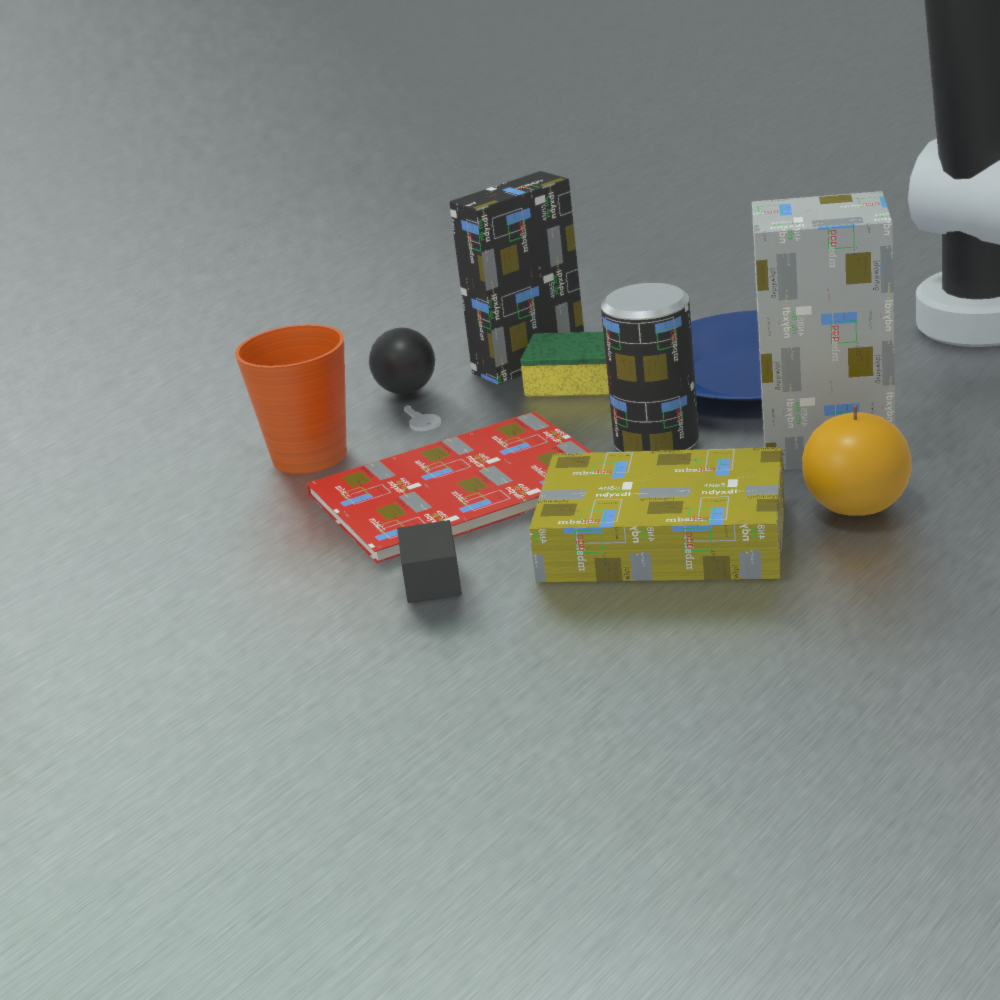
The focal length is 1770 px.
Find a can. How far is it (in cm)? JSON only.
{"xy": [650, 368], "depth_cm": 131.0}
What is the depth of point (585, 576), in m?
1.194
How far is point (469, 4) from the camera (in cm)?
293.9
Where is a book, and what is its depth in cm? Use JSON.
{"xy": [445, 483], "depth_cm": 133.2}
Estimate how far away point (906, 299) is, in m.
1.577
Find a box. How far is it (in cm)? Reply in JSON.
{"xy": [660, 516], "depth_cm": 117.7}
